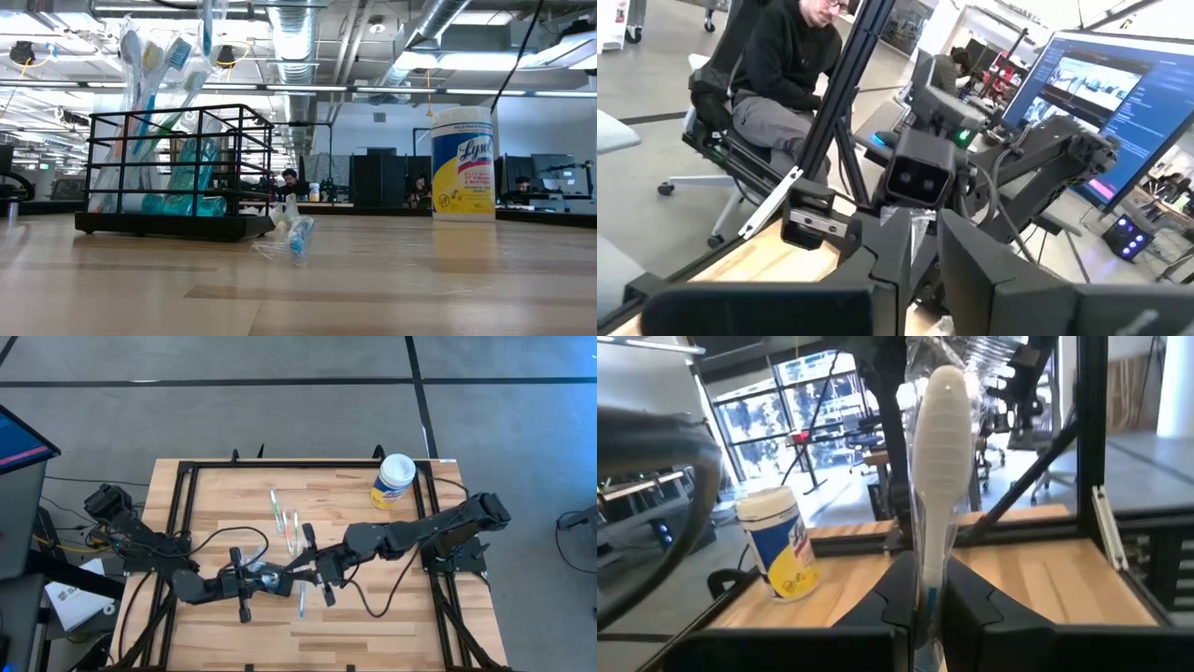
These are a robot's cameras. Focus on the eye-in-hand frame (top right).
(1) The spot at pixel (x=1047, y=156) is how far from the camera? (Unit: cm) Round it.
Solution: I'd estimate 38 cm.
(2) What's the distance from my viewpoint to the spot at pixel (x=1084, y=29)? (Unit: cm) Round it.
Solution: That's 101 cm.
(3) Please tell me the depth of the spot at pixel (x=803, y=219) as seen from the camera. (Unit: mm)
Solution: Maybe 236 mm.
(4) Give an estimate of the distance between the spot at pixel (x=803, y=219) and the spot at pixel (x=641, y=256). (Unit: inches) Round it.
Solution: roughly 55 in
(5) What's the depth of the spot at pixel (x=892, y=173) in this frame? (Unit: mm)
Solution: 226 mm from the camera.
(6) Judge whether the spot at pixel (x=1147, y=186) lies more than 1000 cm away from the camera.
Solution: no
